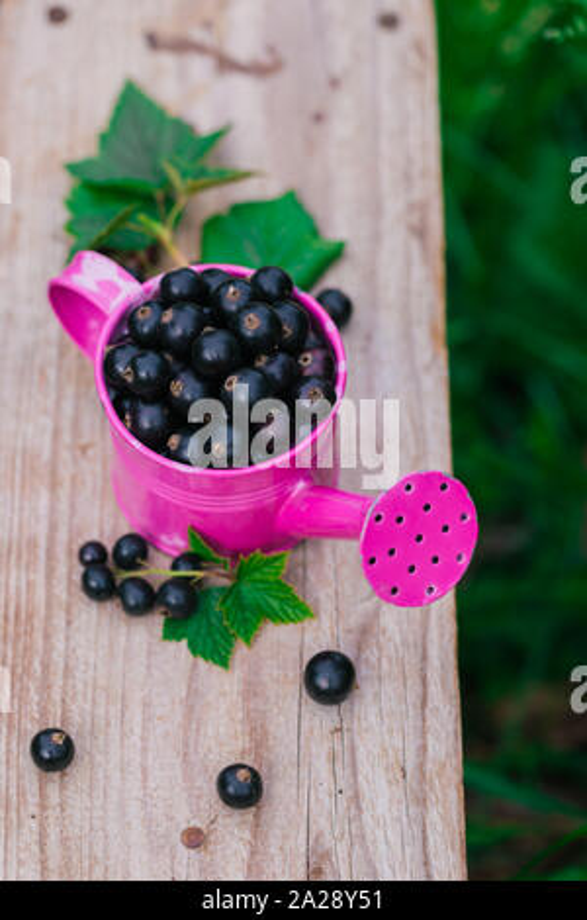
the blackcurrant berry near (329, 678) grasp width: 11mm
far object the green currant leaf near (143, 145) vs the watering can spout near (396, 533): The green currant leaf
longest extent of the pink watering can near (272, 488): 107mm
the watering can spout near (396, 533) breadth: 26mm
point-to-point distance the blackcurrant berry near (329, 678)–the watering can spout near (396, 533): 44mm
the green leaf sprig near (233, 601) aperture needed: 30mm
the pile of blackcurrants near (222, 365) width estimate: 52mm
distance between the pink watering can near (272, 488) and the green leaf sprig near (233, 601): 33mm
